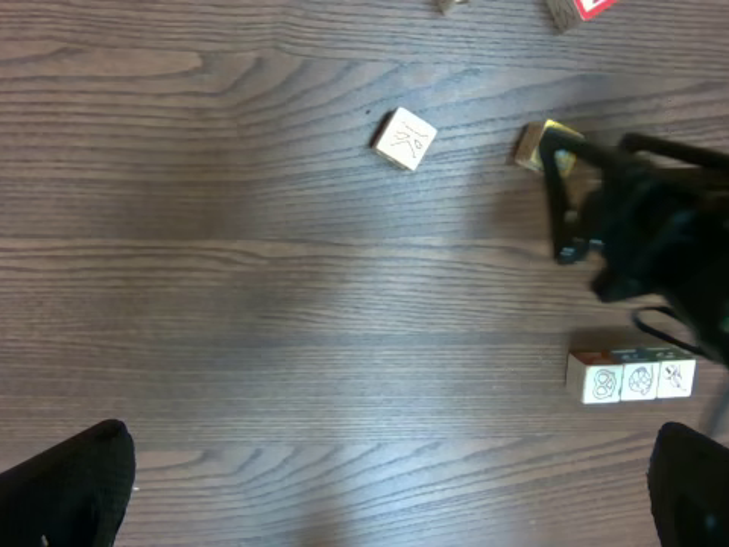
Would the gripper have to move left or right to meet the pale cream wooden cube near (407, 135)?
Confirmed: right.
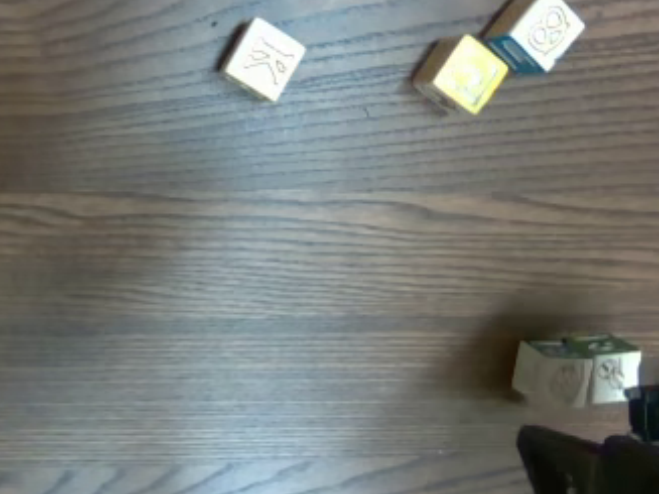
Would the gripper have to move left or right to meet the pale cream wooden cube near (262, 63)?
Confirmed: right.
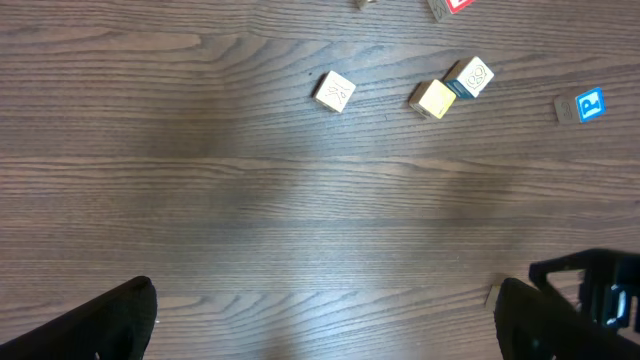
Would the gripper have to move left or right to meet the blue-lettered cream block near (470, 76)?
Confirmed: right.
